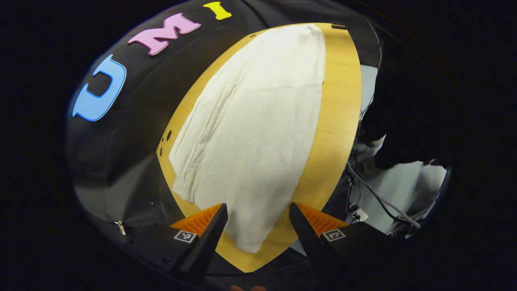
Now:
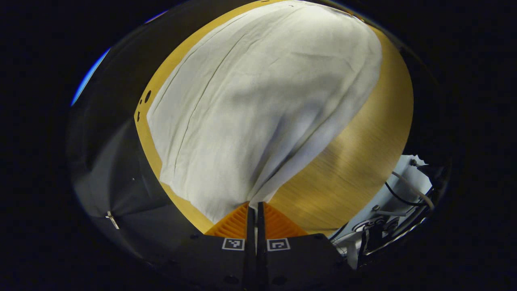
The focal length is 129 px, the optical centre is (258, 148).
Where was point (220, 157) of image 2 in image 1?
[222, 175]
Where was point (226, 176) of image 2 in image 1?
[226, 187]
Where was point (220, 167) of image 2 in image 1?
[222, 181]
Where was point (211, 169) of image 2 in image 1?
[217, 184]
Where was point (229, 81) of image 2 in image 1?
[226, 125]
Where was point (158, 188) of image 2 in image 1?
[176, 214]
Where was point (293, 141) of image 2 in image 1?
[262, 157]
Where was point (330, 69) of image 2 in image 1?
[286, 104]
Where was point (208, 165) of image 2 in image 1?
[215, 181]
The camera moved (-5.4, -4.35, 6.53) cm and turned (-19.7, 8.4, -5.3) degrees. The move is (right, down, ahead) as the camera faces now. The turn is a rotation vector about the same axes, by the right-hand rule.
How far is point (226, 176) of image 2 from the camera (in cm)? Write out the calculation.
Same point in image 1: (226, 187)
Lens distortion: too large to triangulate
Depth by eye ≈ 15.5 cm
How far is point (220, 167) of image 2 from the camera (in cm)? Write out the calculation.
Same point in image 1: (222, 181)
Lens distortion: too large to triangulate
Depth by eye ≈ 15.9 cm
